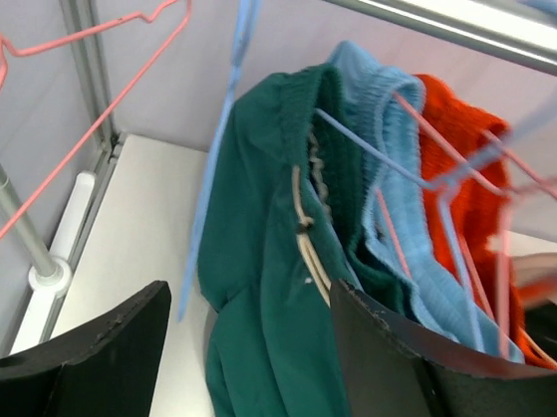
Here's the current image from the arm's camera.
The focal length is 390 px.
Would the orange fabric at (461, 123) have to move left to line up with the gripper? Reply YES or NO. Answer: YES
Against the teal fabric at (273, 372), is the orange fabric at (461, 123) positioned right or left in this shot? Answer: right
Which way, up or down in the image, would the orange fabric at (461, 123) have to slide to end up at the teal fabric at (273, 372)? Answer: down
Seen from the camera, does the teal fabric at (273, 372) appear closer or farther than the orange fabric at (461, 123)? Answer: farther
